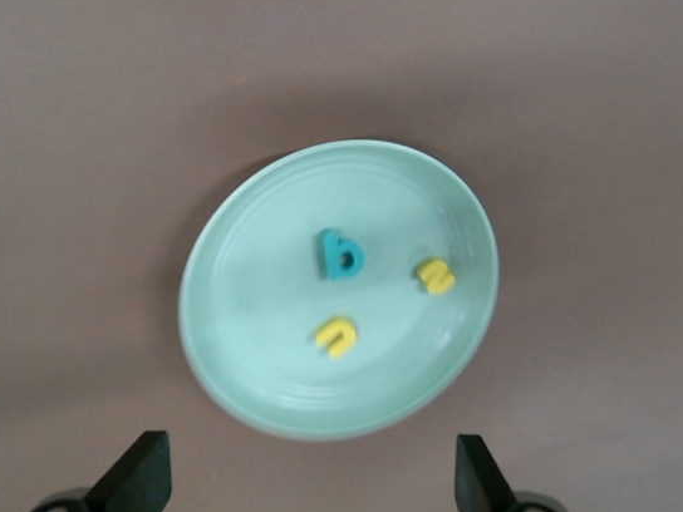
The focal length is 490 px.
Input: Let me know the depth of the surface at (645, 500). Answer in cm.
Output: 50.6 centimeters
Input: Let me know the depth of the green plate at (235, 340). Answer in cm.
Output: 30.2 centimeters
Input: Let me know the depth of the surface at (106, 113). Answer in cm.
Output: 25.0 centimeters
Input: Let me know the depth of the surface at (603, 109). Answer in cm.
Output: 32.1 centimeters
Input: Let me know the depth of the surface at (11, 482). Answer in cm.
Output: 31.2 centimeters
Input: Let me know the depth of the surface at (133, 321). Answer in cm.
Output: 29.3 centimeters
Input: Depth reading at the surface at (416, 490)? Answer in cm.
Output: 41.0 centimeters
